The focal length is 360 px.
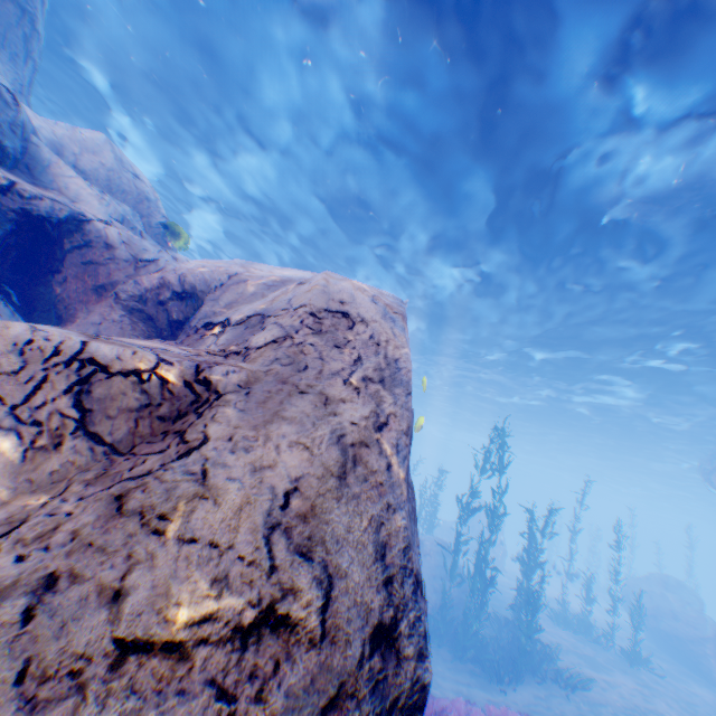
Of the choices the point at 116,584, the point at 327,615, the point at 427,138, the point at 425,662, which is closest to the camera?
the point at 116,584

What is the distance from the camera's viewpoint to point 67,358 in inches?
89.0

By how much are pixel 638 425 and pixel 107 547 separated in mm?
31846

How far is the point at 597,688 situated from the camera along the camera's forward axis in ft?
39.3

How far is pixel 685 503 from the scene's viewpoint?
151 feet

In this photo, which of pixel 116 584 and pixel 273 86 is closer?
pixel 116 584

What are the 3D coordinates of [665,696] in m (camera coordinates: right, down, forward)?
(10.92, 12.04, 12.73)

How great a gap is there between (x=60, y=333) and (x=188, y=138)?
13.9m

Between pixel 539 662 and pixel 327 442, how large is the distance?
15.9 m

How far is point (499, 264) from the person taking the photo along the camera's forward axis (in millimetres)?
13867

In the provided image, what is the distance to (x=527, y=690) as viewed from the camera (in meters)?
11.2

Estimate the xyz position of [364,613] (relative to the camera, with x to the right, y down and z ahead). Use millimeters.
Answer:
(31, 1270, 1778)

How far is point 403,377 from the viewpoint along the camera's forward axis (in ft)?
9.52

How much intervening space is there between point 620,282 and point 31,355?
15.6 meters

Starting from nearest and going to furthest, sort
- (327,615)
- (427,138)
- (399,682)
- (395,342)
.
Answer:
(327,615)
(399,682)
(395,342)
(427,138)

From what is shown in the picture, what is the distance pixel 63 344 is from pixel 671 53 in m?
10.4

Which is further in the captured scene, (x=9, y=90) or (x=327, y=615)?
(x=9, y=90)

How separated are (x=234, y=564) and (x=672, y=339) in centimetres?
1885

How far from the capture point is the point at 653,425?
24281mm

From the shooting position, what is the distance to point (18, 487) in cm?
187

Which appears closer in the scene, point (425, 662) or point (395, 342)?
point (425, 662)

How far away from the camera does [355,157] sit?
445 inches

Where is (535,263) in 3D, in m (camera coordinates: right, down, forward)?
(6.51, -3.47, 13.14)
